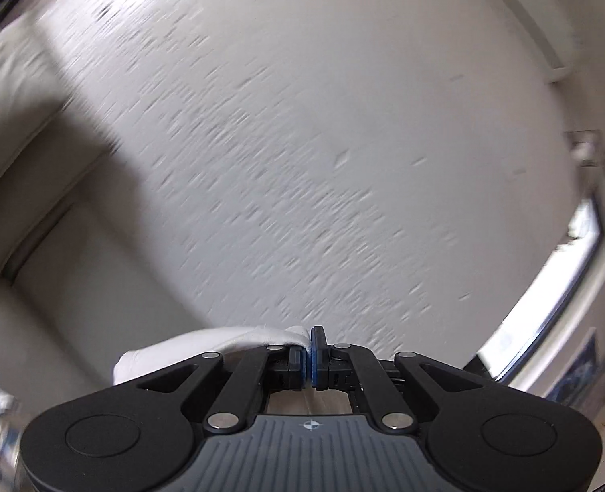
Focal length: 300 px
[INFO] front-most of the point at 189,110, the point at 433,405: The point at 433,405
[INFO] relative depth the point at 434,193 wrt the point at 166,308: 133 mm
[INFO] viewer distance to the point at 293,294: 836 mm
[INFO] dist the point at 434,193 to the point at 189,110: 756 mm
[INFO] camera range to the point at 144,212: 761 mm
